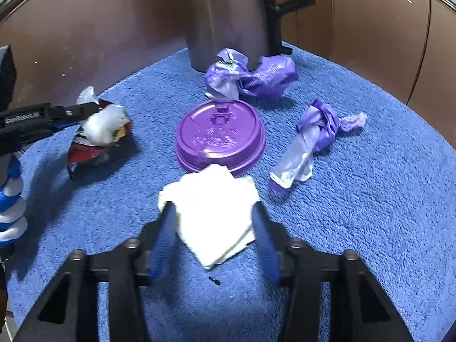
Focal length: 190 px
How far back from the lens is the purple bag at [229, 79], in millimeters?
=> Close to 180 millimeters.
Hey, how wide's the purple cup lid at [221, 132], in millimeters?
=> roughly 77 millimeters
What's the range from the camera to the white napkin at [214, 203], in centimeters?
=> The white napkin at [214, 203] sits about 12.5 centimeters away.
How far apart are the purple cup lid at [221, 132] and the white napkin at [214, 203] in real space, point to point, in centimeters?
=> approx 6.1 centimeters
